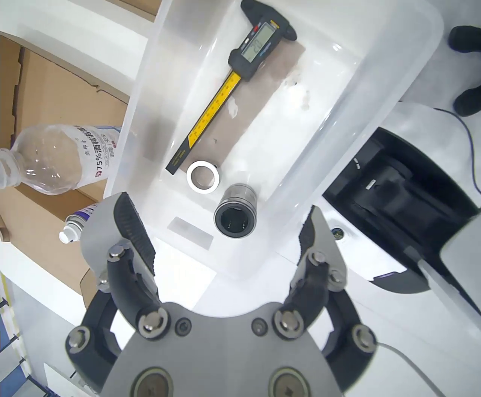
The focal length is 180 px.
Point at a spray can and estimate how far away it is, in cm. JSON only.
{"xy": [76, 221], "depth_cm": 23.2}
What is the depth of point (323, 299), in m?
0.071
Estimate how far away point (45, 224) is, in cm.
30.2
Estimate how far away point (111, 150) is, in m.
0.203
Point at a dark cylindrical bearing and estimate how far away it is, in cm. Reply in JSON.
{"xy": [235, 214], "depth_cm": 21.8}
